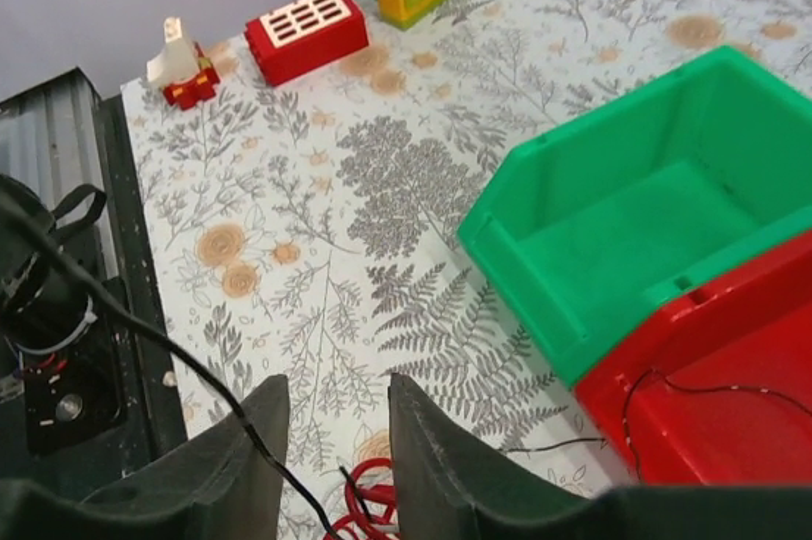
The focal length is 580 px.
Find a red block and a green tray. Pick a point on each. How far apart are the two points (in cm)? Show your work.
Red block: at (317, 30), depth ≈ 49.8 cm
Green tray: at (624, 207), depth ≈ 37.6 cm
Offset in the image plane ≈ 27.2 cm
Depth offset = 49.8 − 37.6 = 12.2 cm
Total distance = √(offset in the image plane² + depth offset²) = √(27.2² + 12.2²) = 29.8 cm
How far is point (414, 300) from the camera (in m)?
0.38
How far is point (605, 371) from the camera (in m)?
0.28
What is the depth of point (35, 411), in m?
0.40
